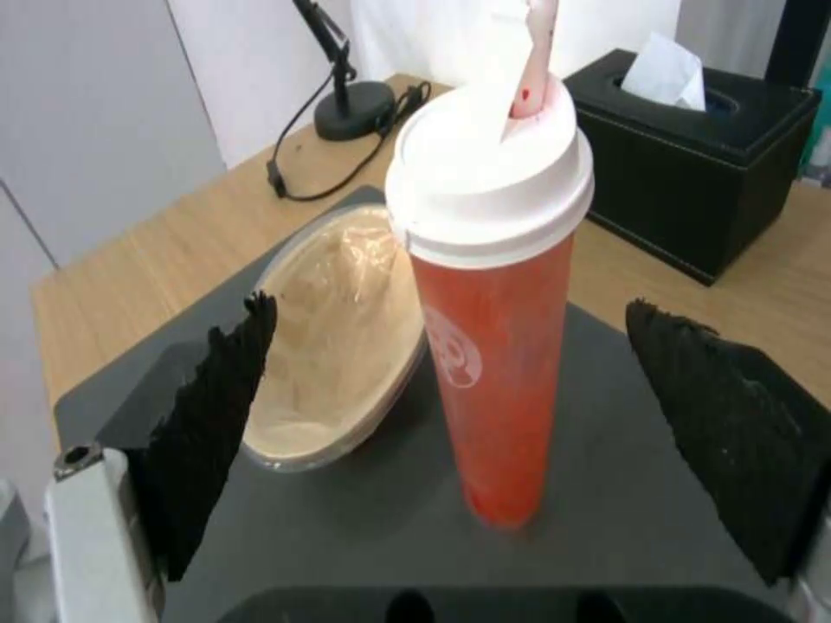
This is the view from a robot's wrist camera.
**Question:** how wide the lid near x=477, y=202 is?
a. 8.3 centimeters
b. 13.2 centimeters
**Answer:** a

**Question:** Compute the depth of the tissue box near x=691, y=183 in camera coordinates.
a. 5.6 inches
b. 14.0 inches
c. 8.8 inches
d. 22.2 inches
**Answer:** b

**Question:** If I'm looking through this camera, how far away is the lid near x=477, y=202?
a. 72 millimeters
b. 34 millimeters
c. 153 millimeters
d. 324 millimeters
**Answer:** c

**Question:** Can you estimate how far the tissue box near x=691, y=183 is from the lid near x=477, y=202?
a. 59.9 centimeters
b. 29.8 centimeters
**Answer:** b

